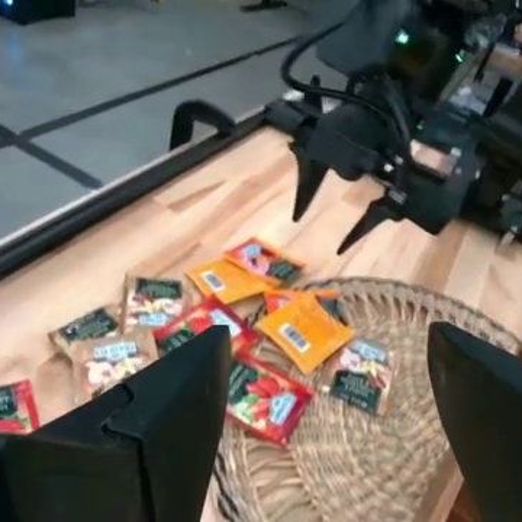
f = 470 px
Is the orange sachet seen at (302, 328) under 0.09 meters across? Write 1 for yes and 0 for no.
1

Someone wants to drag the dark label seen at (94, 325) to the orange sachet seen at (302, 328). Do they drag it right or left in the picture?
right

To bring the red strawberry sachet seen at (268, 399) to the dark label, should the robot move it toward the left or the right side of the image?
left

